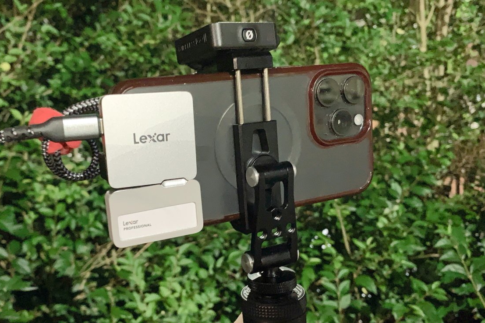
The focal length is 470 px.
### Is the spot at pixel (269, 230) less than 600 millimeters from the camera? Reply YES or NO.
YES

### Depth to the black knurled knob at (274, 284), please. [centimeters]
26.2 centimeters

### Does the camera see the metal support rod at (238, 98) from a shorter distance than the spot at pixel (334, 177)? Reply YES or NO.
YES

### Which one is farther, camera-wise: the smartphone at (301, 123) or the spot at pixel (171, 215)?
The smartphone at (301, 123)

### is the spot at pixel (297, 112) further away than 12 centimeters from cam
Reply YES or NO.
YES

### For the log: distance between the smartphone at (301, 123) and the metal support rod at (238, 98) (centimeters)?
5.4 centimeters

